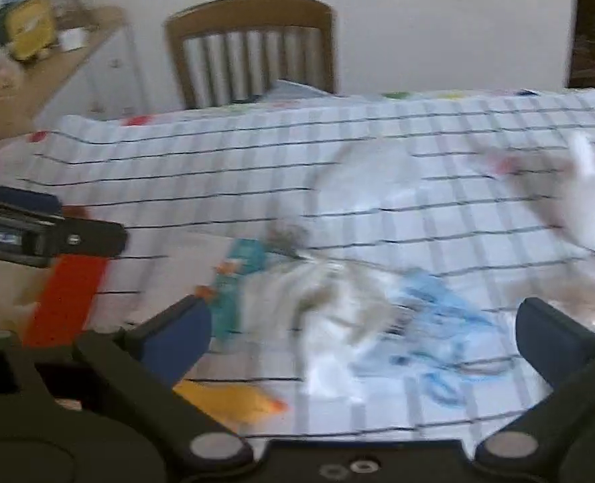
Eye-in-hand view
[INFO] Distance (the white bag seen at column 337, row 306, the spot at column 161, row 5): 115cm
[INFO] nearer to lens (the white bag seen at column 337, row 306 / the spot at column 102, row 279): the white bag seen at column 337, row 306
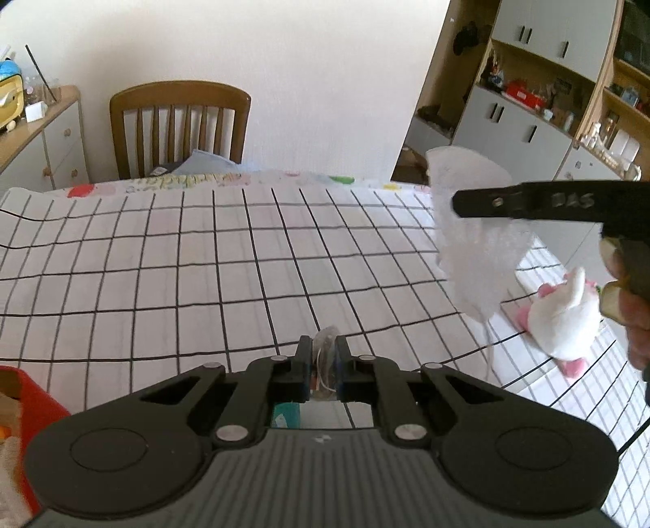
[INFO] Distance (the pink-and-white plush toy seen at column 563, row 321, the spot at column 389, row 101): 110cm
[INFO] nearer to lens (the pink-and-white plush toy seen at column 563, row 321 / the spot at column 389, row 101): the pink-and-white plush toy seen at column 563, row 321
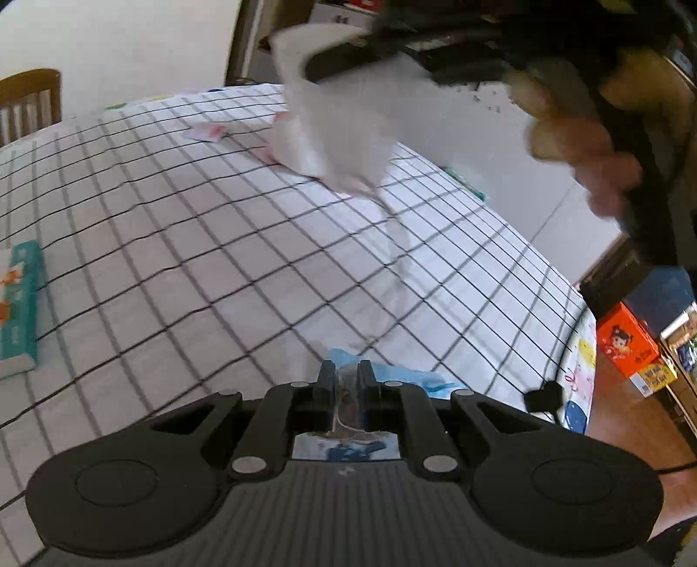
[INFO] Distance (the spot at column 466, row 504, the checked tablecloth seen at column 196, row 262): 25cm
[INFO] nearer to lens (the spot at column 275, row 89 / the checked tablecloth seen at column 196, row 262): the checked tablecloth seen at column 196, row 262
